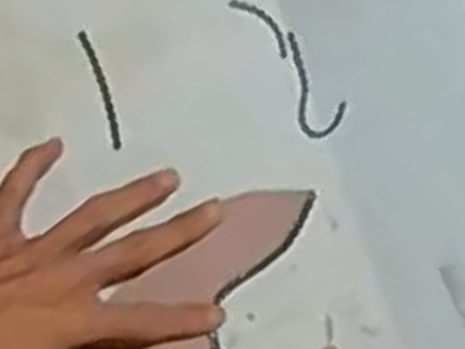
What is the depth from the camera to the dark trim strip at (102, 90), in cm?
64.9
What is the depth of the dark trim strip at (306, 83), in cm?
65.6
